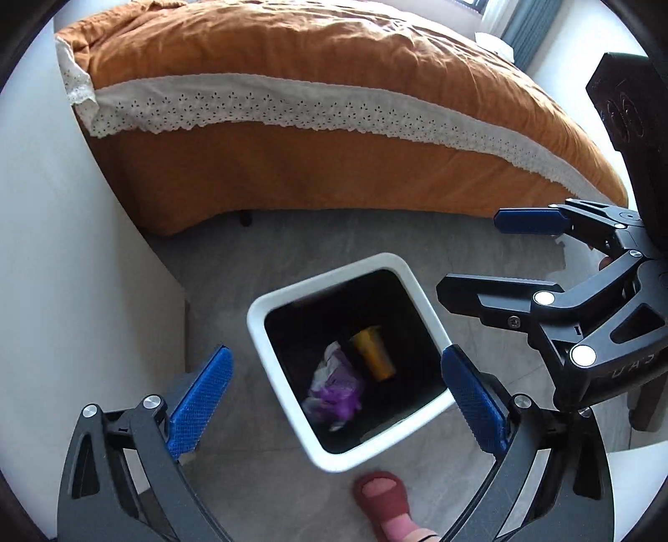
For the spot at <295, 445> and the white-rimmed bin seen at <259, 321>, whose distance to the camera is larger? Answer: The spot at <295, 445>
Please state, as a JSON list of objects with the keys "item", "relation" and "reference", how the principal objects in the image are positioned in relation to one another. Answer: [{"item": "purple and white crumpled item", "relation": "in", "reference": "bin"}, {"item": "amber-coloured item", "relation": "in", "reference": "bin"}, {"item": "bin", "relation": "on", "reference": "grey floor"}, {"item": "orange cover", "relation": "on", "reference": "bed"}]
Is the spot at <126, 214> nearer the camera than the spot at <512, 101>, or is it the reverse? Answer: The spot at <126, 214>
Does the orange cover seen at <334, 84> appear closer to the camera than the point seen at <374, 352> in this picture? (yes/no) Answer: Yes
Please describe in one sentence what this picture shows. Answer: The picture shows a bedroom seen from above, with black gripper jaws bearing blue pads around a white-rimmed bin on a grey floor, beside a bed with an orange cover and white lace trim.
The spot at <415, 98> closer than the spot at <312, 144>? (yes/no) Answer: Yes
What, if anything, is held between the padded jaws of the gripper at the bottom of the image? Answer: Nothing appears to be gripped.
